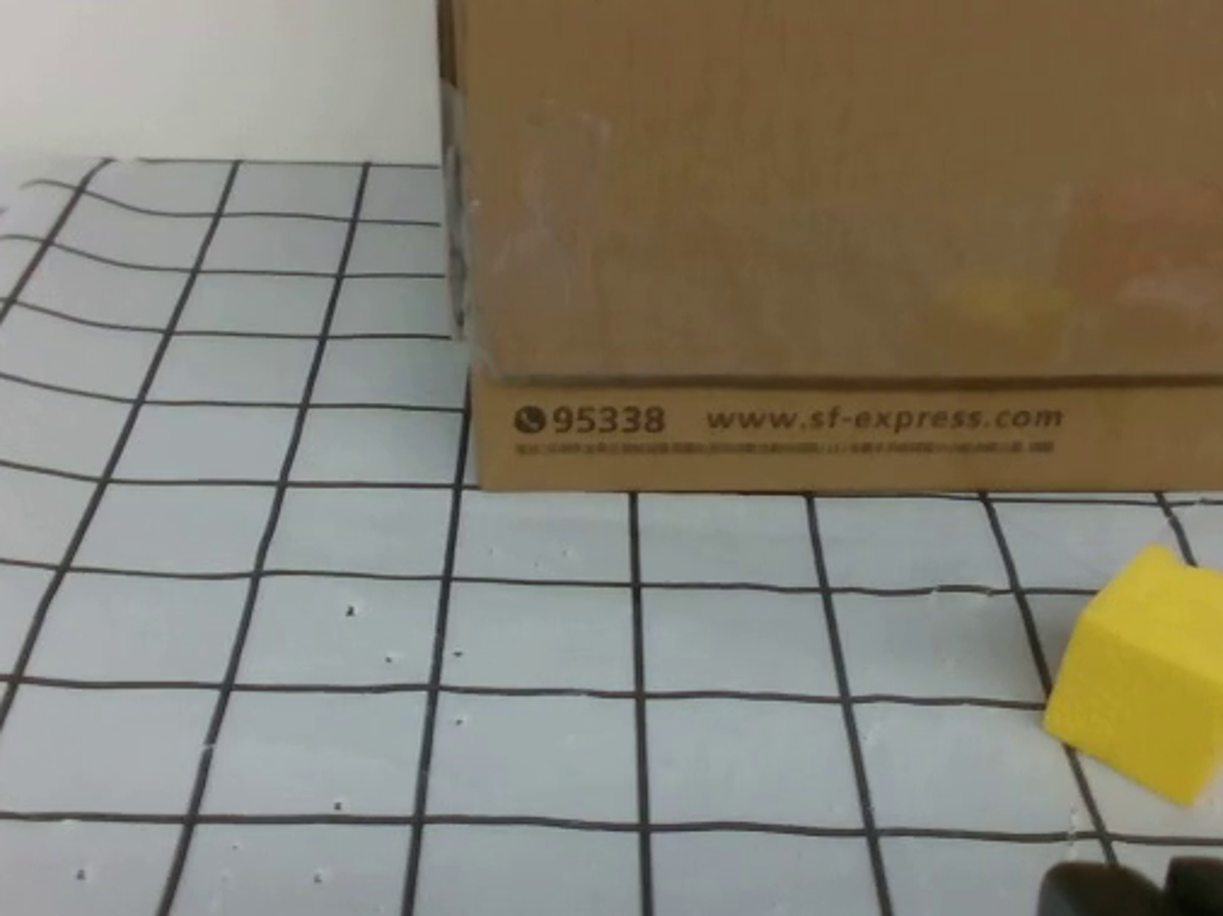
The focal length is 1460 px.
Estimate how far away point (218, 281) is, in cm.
50.5
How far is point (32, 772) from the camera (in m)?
0.330
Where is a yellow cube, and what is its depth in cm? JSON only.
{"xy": [1171, 670], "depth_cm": 31.2}
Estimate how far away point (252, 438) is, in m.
0.433
